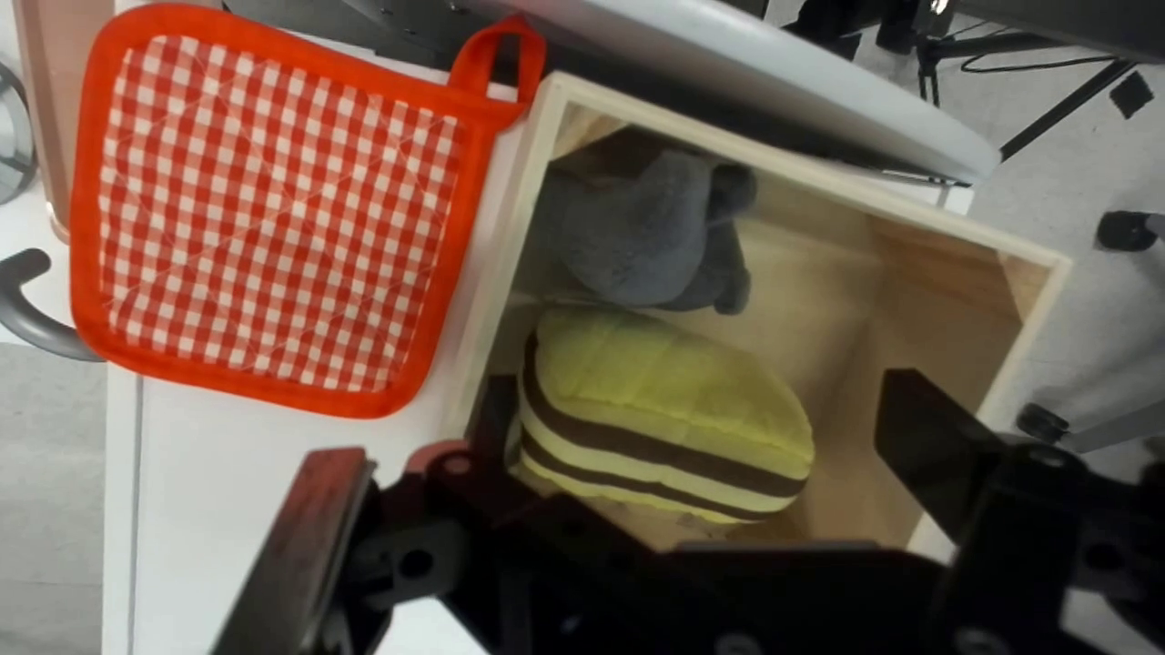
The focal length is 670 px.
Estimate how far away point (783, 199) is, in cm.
20.6
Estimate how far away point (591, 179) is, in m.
0.161
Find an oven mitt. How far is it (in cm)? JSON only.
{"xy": [274, 213], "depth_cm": 19.5}
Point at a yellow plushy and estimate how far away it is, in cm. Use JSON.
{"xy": [670, 410], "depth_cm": 17.0}
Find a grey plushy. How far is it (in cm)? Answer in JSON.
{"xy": [636, 226], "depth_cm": 15.4}
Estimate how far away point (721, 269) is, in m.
0.173
